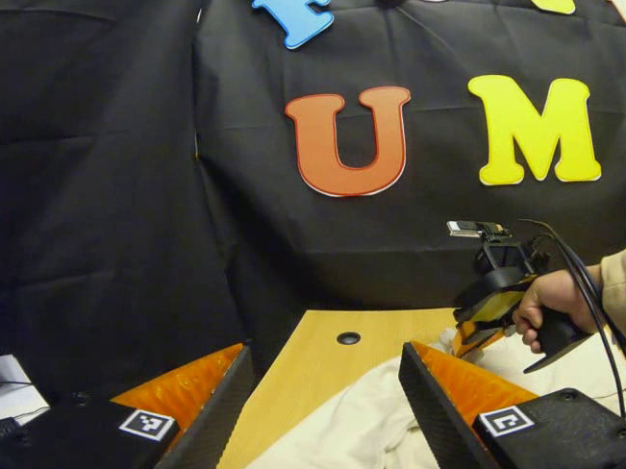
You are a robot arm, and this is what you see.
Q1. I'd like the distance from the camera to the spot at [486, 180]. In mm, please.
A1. 599

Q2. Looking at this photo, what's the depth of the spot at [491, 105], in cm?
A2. 55.1

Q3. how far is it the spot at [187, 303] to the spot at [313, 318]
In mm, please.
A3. 334

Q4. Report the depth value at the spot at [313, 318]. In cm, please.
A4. 76.1

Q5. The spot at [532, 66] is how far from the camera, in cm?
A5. 49.1

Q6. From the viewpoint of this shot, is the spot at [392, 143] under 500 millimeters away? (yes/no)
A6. No

